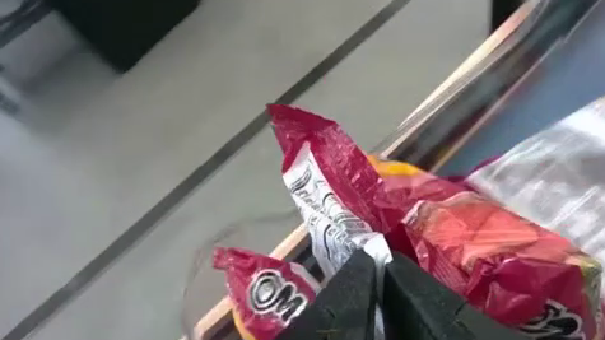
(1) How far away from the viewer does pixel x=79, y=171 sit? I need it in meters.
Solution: 1.881 meters, roughly.
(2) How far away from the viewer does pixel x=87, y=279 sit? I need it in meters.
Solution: 1.512 meters, roughly.
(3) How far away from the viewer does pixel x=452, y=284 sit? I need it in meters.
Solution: 0.096 meters, roughly.
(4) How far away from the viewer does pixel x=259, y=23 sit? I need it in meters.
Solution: 2.006 meters, roughly.
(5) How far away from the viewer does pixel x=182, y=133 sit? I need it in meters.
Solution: 1.762 meters, roughly.
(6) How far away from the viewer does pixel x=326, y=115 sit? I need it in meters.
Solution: 1.520 meters, roughly.
